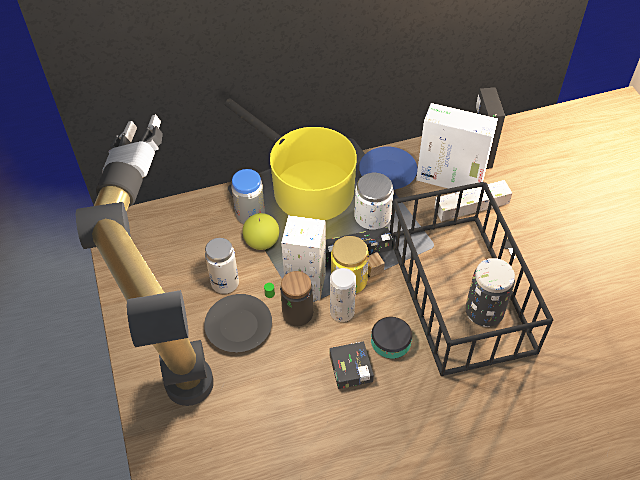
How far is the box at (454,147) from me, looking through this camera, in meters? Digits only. 1.82
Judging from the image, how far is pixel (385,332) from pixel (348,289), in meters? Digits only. 0.13
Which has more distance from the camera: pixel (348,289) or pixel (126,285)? pixel (348,289)
